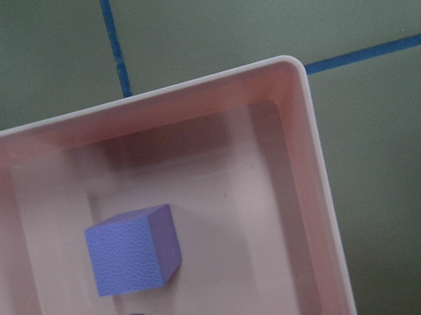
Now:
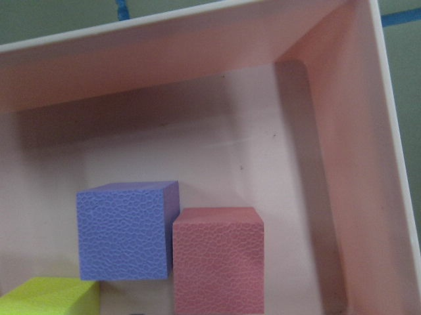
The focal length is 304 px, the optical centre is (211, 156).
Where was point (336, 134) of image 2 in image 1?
[299, 167]
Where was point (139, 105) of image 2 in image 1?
[138, 146]
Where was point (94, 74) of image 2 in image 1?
[97, 130]
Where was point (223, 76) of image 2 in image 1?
[206, 118]
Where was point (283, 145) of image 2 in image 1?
[260, 174]
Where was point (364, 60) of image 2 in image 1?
[302, 115]
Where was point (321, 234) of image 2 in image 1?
[298, 250]
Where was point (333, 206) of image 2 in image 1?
[306, 225]
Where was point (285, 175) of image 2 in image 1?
[263, 200]
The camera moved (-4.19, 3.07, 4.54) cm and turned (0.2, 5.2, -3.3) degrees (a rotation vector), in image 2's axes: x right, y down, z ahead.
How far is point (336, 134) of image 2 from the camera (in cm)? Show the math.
Same point in image 1: (299, 167)
Lens distortion: small
Corrected for the turn = (299, 167) rotated by (-0.2, -5.2, 3.3) degrees = (269, 172)
Shift in x = 269 - 336 = -67 px
Pixels from centre = 269 - 211 = 58 px
Depth = (focal length × move right - pixels from centre × move ahead) / shift = (304 × (-4.19) - 58 × 4.54) / (-67) = (-1273.76 - 263.32) / (-67) = -1537.08 / (-67) = 22.9 cm
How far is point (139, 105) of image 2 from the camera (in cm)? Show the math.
Same point in image 1: (138, 146)
Lens distortion: small
Corrected for the turn = (138, 146) rotated by (-0.2, -5.2, 3.3) degrees = (109, 142)
Shift in y = 142 - 105 = 37 px
Pixels from centre = 142 - 156 = -14 px
Depth = (focal length × move down - pixels from centre × move ahead) / shift = (304 × 3.07 - (-14) × 4.54) / 37 = (933.28 - (-63.56)) / 37 = 996.84 / 37 = 26.9 cm
